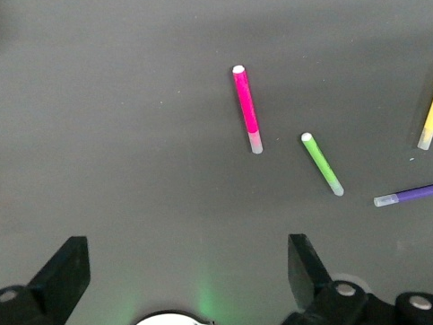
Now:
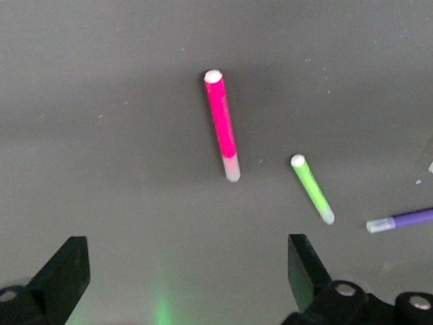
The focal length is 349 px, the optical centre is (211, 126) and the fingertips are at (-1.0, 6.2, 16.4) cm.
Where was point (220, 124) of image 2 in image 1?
[245, 105]
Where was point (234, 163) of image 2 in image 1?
[257, 138]
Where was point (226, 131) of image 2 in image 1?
[249, 111]
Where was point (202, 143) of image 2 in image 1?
[232, 123]
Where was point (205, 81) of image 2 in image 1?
[233, 72]
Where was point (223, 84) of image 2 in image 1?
[246, 75]
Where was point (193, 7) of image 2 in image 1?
[224, 25]
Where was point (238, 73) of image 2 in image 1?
[255, 67]
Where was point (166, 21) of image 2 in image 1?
[205, 33]
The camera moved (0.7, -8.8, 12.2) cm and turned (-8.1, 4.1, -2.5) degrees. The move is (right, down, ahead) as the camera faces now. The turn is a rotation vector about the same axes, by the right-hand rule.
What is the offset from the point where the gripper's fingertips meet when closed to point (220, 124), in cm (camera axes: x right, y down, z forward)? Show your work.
Same point in image 1: (245, 105)
Lens distortion: small
Without the rotation = (245, 105) rotated by (8.1, -4.1, 2.5) degrees = (222, 56)
Parallax in y = 56 - 124 = -68 px
Pixels from centre = 56 - 126 = -70 px
Depth = (focal length × move down - pixels from centre × move ahead) / parallax = (349 × (-8.8) - (-70) × 12.2) / (-68) = (-3071.2 - (-854)) / (-68) = -2217.2 / (-68) = 32.6 cm
Right of the camera = (x - centre x) × depth / focal length = (220 - 211) × 32.6 / 349 = 0.8 cm
Down from the camera = (y - centre y) × depth / focal length = (124 - 126) × 32.6 / 349 = -0.2 cm
Offset = (right, down, depth) - fingertips = (0.8, -0.2, 32.6) - (-1.0, 6.2, 16.4) = (1.8, -6.4, 16.2) cm
Between the fingers? no
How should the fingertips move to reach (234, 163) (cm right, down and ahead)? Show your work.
Same point in image 1: (257, 138)
Lens distortion: small
Without the rotation = (257, 138) rotated by (8.1, -4.1, 2.5) degrees = (232, 90)
Parallax in y = 90 - 163 = -73 px
Pixels from centre = 90 - 126 = -36 px
Depth = (focal length × move down - pixels from centre × move ahead) / parallax = (349 × (-8.8) - (-36) × 12.2) / (-73) = (-3071.2 - (-439.2)) / (-73) = -2632 / (-73) = 36.1 cm
Right of the camera = (x - centre x) × depth / focal length = (234 - 211) × 36.1 / 349 = 2.4 cm
Down from the camera = (y - centre y) × depth / focal length = (163 - 126) × 36.1 / 349 = 3.8 cm
Offset = (right, down, depth) - fingertips = (2.4, 3.8, 36.1) - (-1.0, 6.2, 16.4) = (3.4, -2.4, 19.7) cm
Between the fingers? no
